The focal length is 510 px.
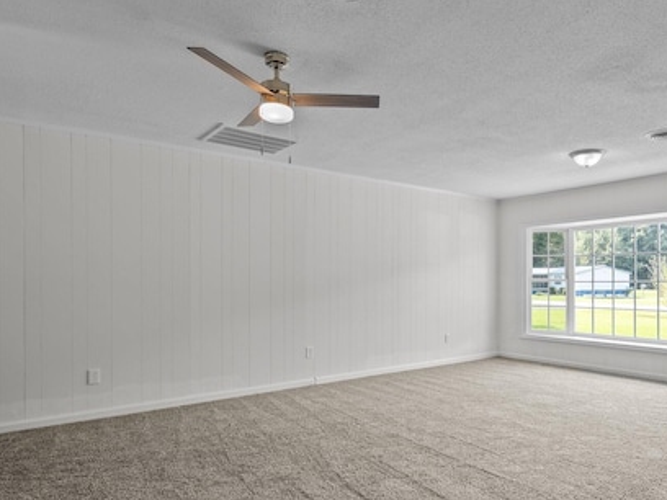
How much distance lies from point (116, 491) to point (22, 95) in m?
2.68

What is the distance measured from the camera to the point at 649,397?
4505mm

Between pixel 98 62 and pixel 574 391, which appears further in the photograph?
pixel 574 391

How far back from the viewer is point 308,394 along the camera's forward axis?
5.15 meters

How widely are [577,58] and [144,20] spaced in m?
2.25

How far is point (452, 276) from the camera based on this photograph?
6990 millimetres

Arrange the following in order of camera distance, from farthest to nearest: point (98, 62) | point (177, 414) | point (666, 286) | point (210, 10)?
1. point (666, 286)
2. point (177, 414)
3. point (98, 62)
4. point (210, 10)

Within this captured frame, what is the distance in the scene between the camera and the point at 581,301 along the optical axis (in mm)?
6448

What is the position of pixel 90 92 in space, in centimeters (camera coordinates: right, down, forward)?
(-157, -102, 373)

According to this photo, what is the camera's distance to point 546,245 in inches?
271

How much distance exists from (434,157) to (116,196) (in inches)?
116

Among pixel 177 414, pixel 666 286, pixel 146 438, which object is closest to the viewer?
pixel 146 438

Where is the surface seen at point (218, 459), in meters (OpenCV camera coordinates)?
(-0.73, 1.38, 3.34)

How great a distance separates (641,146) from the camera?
4.42 metres

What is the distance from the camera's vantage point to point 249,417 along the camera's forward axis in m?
4.36

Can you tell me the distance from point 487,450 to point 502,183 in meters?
3.88

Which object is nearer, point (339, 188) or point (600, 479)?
point (600, 479)

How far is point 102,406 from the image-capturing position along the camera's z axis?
457 cm

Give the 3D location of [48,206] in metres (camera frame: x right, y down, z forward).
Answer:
(-2.26, -0.32, 4.52)

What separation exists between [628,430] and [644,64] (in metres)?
2.60

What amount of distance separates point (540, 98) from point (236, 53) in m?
1.98

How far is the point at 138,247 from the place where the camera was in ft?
15.9

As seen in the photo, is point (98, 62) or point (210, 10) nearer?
point (210, 10)
